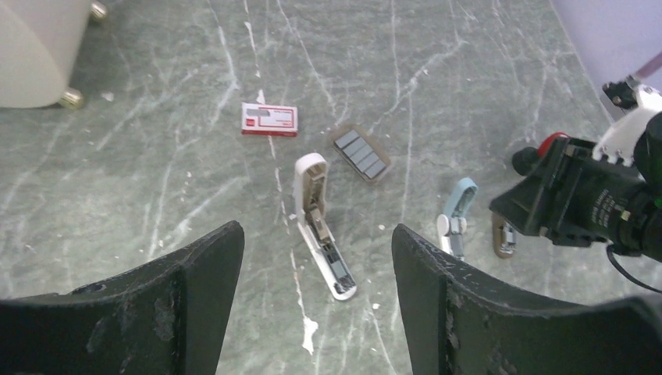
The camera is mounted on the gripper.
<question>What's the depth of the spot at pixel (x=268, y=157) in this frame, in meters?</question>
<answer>Around 0.419 m.</answer>
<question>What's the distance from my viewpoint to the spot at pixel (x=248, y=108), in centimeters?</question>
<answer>Around 41.7 cm.</answer>
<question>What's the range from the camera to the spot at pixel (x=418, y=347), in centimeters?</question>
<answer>Around 10.7 cm.</answer>
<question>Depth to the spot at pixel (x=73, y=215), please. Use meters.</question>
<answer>Around 0.346 m.</answer>
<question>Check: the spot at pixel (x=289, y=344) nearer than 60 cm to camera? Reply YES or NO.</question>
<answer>YES.</answer>
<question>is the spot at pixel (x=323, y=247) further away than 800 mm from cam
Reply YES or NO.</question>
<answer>NO.</answer>
